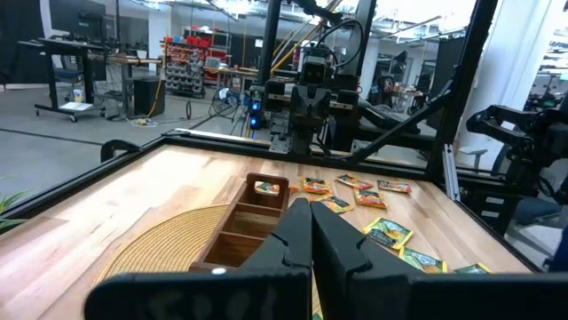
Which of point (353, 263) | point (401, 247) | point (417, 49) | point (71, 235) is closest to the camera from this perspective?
point (353, 263)

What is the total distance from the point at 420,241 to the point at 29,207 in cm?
70.7

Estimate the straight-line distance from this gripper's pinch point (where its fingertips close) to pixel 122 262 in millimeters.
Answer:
385

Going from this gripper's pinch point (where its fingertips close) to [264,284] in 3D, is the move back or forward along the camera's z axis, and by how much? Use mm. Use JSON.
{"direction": "back", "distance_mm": 74}

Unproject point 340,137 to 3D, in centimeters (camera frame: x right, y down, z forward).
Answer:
(28.4, -13.4, 152.2)

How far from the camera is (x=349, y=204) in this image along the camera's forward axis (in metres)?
0.712

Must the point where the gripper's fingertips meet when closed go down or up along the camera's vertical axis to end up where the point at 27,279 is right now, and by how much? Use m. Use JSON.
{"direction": "down", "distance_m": 0.121}

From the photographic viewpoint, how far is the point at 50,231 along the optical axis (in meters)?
0.431

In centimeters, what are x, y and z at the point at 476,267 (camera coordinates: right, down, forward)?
(33.8, 18.6, 50.8)

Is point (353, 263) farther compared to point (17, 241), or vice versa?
point (17, 241)

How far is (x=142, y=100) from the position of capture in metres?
3.990

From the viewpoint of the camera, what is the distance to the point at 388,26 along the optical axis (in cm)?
452.3

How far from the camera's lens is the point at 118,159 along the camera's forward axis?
27.50 inches

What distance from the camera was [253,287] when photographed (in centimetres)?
3.6

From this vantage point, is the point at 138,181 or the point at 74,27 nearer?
the point at 138,181

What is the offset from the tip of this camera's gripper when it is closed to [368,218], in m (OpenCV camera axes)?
(0.177, 0.107, 0.545)

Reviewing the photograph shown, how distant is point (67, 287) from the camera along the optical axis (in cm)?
34.1

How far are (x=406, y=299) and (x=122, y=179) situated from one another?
698mm

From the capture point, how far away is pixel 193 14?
4.808m

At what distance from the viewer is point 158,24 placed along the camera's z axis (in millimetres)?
4861

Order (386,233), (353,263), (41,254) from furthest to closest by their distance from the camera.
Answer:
(386,233) → (41,254) → (353,263)

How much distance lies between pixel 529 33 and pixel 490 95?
0.708m

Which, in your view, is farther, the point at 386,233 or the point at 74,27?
the point at 74,27

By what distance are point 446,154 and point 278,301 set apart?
3.069ft

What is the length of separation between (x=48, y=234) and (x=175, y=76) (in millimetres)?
4839

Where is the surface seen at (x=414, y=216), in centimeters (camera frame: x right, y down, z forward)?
(30.5, 12.8, 68.1)

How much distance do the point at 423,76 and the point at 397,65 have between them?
1.525 ft
